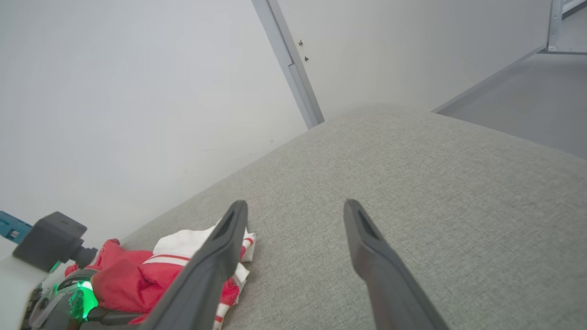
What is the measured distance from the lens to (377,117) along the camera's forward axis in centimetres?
38.3

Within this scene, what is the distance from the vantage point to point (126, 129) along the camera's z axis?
487mm

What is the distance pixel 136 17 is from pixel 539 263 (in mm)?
626

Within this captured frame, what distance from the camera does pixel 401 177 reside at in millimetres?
249

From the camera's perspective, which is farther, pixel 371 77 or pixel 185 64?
pixel 371 77

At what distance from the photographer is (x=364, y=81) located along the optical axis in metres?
0.681

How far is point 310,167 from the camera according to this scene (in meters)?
0.331

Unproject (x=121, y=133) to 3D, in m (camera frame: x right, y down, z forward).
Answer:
(-0.363, -0.068, 0.487)

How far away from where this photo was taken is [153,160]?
20.86 inches

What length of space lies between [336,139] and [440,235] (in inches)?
8.33

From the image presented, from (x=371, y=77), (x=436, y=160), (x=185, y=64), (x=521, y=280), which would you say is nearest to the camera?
(x=521, y=280)

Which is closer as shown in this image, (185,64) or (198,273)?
(198,273)

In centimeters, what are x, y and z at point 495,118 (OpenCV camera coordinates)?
(70.5, -16.2, 81.7)

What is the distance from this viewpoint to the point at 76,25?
39.4 cm

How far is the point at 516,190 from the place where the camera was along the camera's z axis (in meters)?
0.187

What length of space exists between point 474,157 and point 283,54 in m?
0.482

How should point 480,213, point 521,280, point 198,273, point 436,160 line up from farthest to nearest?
point 436,160
point 480,213
point 521,280
point 198,273

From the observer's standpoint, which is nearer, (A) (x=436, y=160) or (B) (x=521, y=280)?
(B) (x=521, y=280)

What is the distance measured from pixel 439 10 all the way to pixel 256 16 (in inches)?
21.62

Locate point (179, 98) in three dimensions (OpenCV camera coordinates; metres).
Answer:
(-0.244, -0.144, 0.501)

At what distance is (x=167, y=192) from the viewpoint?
22.31 inches

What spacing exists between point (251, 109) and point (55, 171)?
43.4 cm

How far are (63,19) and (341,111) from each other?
0.629 m
